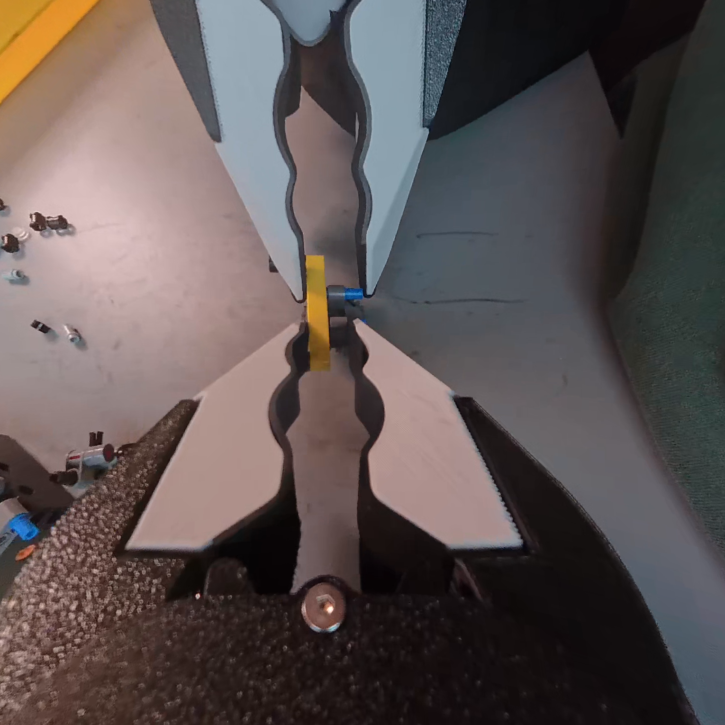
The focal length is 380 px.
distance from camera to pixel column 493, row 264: 18.5cm.
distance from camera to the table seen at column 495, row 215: 19.4cm.
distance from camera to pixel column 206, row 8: 11.0cm.
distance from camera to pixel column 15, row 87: 25.1cm.
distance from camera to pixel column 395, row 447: 8.3cm.
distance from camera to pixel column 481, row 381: 16.7cm.
